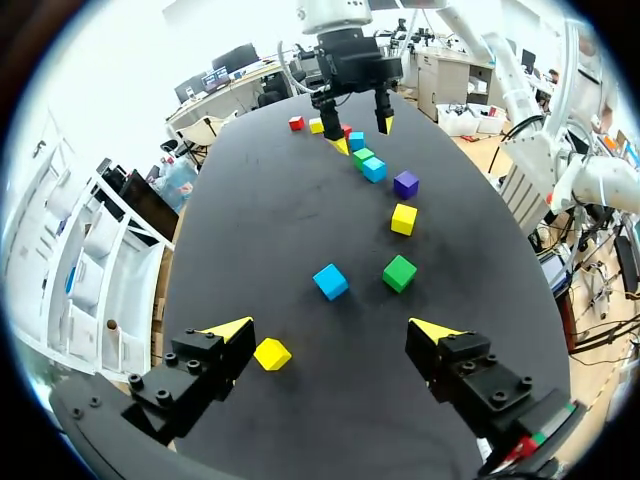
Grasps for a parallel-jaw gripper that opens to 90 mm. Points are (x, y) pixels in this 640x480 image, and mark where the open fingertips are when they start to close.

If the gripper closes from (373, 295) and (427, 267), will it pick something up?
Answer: Yes

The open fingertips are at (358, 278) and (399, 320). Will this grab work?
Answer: No

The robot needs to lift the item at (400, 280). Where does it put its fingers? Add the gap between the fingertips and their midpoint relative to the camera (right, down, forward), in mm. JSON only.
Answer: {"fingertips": [[378, 258], [422, 295]], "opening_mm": 78, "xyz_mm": [91, 41, 262]}

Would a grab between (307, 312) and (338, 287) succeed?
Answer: No

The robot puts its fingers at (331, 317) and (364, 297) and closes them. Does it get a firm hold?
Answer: No

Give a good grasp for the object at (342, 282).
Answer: [[316, 297], [348, 273]]

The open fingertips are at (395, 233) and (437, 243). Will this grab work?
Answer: No

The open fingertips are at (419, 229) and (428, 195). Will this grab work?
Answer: No

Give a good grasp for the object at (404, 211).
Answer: [[387, 218], [420, 228]]

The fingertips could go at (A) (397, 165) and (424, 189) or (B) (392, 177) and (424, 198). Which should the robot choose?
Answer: B

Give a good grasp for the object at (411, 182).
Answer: [[393, 176], [419, 203]]

